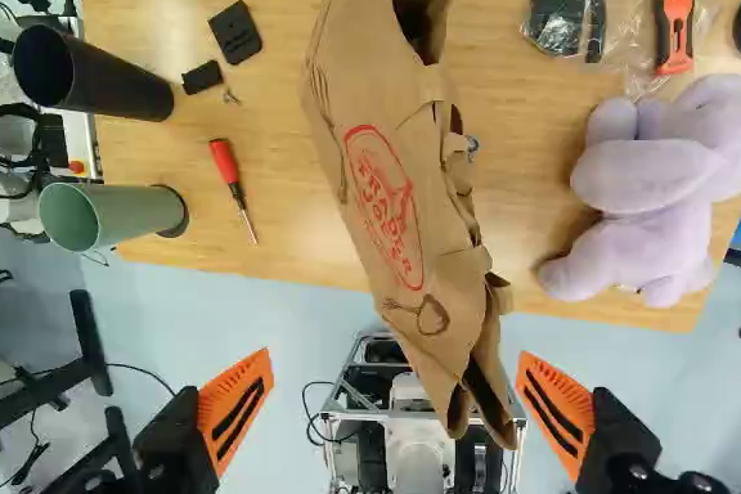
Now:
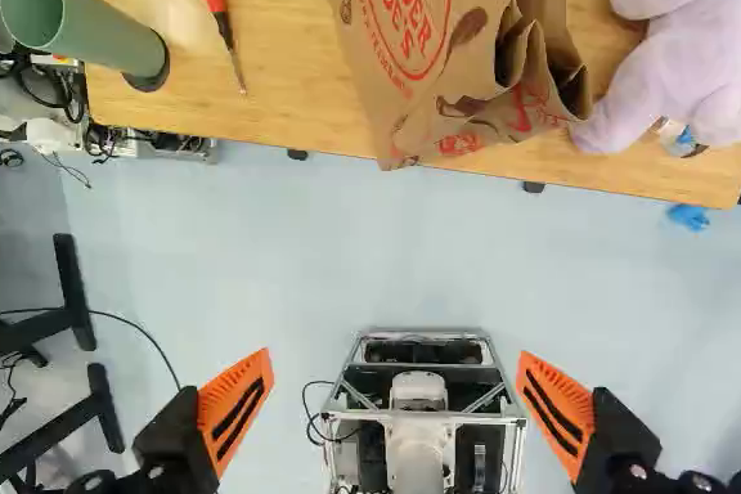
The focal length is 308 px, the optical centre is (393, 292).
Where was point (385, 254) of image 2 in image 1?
hidden
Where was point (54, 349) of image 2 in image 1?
[74, 397]
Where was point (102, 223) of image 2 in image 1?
[116, 281]
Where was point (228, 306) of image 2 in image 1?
[237, 355]
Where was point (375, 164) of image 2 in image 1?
hidden
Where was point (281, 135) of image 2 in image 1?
[288, 274]
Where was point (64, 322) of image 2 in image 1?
[83, 373]
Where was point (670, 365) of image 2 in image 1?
[660, 402]
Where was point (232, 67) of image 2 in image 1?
[244, 222]
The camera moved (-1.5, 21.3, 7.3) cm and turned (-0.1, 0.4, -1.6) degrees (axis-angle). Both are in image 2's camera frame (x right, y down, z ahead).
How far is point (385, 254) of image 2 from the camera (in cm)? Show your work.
Match in image 1: hidden, so can't triangulate
Estimated depth ~ 124.8 cm
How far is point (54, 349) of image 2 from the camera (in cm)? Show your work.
Match in image 1: (74, 397)
Lens distortion: too large to triangulate
Estimated depth ~ 159.1 cm
